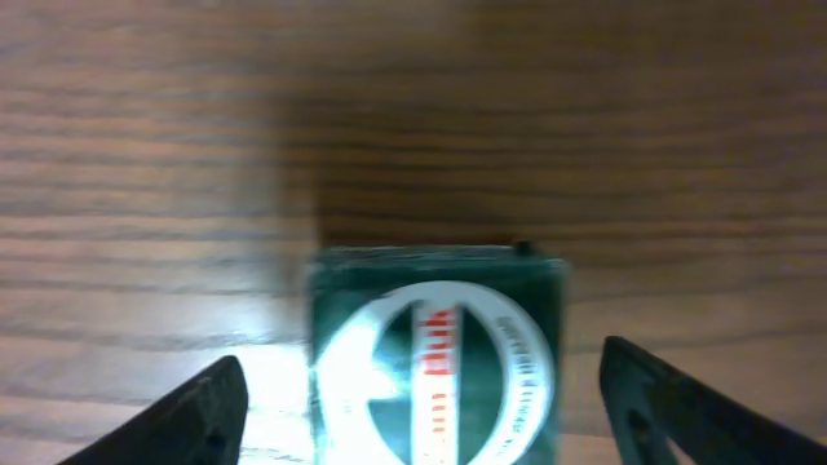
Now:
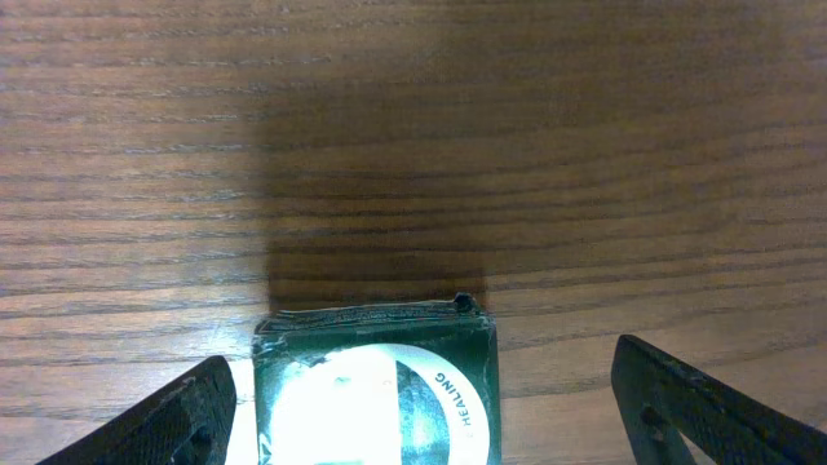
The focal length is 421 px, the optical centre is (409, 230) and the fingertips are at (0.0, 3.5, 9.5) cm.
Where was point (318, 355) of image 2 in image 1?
[377, 289]
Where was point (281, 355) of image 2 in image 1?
[337, 287]
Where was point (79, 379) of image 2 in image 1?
[122, 305]
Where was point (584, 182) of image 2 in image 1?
[663, 129]
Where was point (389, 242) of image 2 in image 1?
[446, 181]
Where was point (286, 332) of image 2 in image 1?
[342, 265]
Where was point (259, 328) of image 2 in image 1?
[312, 260]
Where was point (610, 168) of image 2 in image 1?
[692, 115]
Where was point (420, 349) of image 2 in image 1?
[484, 287]
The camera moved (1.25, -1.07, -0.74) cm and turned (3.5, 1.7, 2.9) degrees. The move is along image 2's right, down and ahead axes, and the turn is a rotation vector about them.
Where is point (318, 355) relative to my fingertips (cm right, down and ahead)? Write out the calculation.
Match in image 1: (377, 289)
Lens distortion: small
Corrected for the turn = (377, 289) rotated by (-3.5, -1.7, -2.9) degrees = (368, 318)
Parallax in x = 368 - 318 = 50 px
Pixels from centre = 368 - 409 = -41 px
Depth = (focal length * move right - pixels from centre * move ahead) / parallax = (421 * 1.25 - (-41) * (-0.74)) / 50 = (526.25 - 30.34) / 50 = 495.91 / 50 = 9.9 cm
Right of the camera = (x - centre x) * depth / focal length = (318 - 409) * 9.9 / 421 = -2.1 cm
Down from the camera = (y - centre y) * depth / focal length = (355 - 230) * 9.9 / 421 = 2.9 cm
Offset = (right, down, depth) - fingertips = (-2.1, 2.9, 9.9) - (0.0, 3.5, 9.5) = (-2.1, -0.6, 0.4) cm
Would the fingertips close on that exact spot? maybe
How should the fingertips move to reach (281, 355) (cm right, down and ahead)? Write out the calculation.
Match in image 1: (337, 287)
Lens distortion: small
Corrected for the turn = (337, 287) rotated by (-3.5, -1.7, -2.9) degrees = (327, 318)
Parallax in x = 327 - 281 = 46 px
Pixels from centre = 327 - 409 = -82 px
Depth = (focal length * move right - pixels from centre * move ahead) / parallax = (421 * 1.25 - (-82) * (-0.74)) / 46 = (526.25 - 60.68) / 46 = 465.57 / 46 = 10.1 cm
Right of the camera = (x - centre x) * depth / focal length = (281 - 409) * 10.1 / 421 = -3.1 cm
Down from the camera = (y - centre y) * depth / focal length = (355 - 230) * 10.1 / 421 = 3.0 cm
Offset = (right, down, depth) - fingertips = (-3.1, 3.0, 10.1) - (0.0, 3.5, 9.5) = (-3.1, -0.5, 0.6) cm
Would the fingertips close on that exact spot? maybe
